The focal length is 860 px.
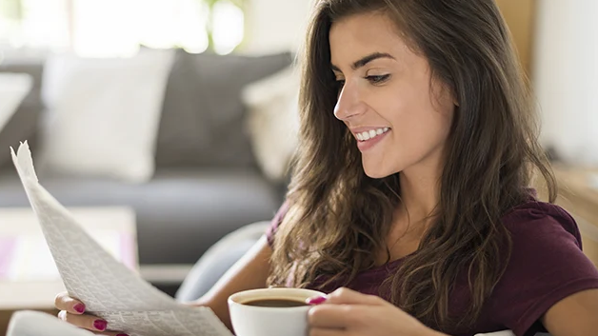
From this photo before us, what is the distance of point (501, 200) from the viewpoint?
1.28m

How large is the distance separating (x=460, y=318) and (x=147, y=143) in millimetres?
2404

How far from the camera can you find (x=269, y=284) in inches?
57.3

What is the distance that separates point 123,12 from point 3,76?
2.04 meters

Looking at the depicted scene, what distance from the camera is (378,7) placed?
4.37ft

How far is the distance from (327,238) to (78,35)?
174 inches

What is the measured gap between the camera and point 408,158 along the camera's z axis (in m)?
1.33

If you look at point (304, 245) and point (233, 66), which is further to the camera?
point (233, 66)

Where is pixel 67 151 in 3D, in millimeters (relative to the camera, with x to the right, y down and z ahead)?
(-921, -64, 3396)

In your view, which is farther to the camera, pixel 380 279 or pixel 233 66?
pixel 233 66

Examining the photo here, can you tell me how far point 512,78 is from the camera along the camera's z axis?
132cm

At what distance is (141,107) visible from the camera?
346cm

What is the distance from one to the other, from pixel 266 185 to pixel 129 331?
2297 millimetres

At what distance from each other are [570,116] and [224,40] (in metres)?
2.52

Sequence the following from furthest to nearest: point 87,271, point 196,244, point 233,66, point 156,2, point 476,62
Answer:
point 156,2 > point 233,66 > point 196,244 > point 476,62 > point 87,271

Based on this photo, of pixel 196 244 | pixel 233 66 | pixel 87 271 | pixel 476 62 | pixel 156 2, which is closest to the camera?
pixel 87 271

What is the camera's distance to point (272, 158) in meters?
3.44

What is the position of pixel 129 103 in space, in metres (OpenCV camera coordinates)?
(-0.69, -0.26, 3.45)

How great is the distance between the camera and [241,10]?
5371mm

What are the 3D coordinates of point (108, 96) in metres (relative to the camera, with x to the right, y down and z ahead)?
(-0.77, -0.29, 3.45)

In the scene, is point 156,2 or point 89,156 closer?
point 89,156

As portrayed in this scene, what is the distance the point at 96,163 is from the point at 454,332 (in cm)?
243

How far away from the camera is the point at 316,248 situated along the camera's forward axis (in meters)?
1.46
